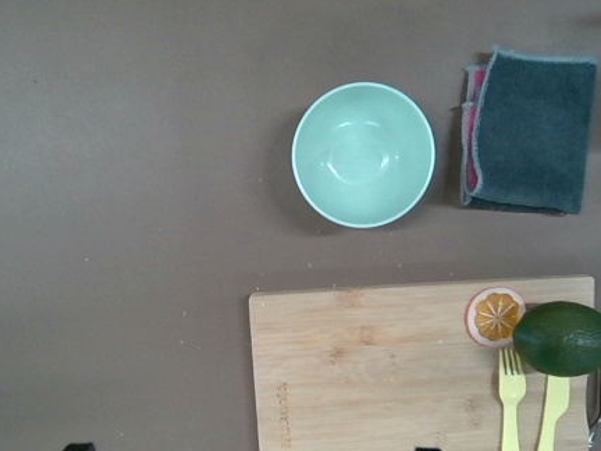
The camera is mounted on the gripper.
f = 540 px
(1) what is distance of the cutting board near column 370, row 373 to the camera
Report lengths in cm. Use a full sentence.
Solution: Looking through the camera, the cutting board near column 370, row 373 is about 51.8 centimetres away.
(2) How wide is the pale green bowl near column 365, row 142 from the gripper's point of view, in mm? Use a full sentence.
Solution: Edge to edge, the pale green bowl near column 365, row 142 spans 118 millimetres.
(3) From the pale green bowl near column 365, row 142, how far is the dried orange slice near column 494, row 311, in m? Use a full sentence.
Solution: The real-world distance between the pale green bowl near column 365, row 142 and the dried orange slice near column 494, row 311 is approximately 0.199 metres.
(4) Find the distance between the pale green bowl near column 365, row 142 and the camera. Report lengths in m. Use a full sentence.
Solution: The pale green bowl near column 365, row 142 is at a depth of 0.487 metres.
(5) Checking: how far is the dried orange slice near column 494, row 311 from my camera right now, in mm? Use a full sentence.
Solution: The distance from the camera to the dried orange slice near column 494, row 311 is 506 millimetres.
